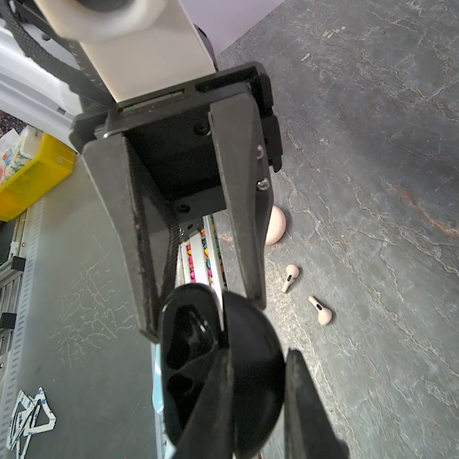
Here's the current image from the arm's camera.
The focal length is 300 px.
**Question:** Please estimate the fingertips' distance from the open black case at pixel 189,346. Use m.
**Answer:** That's about 0.022m.

